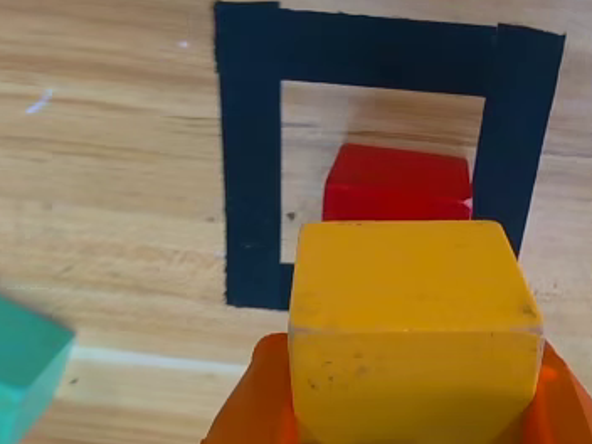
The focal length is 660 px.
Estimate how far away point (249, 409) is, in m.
0.114
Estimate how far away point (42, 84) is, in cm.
20.8
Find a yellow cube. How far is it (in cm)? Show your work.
Pixel: (412, 342)
Edges: (290, 359), (542, 354)
Size in pixels = √((542 - 290)² + (359 - 354)²) = 252 px
True size ≈ 4.3 cm
Distance = focal length · true size / size in pixels = 660 · 4.3 / 252 = 11.3 cm
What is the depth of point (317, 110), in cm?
20.5
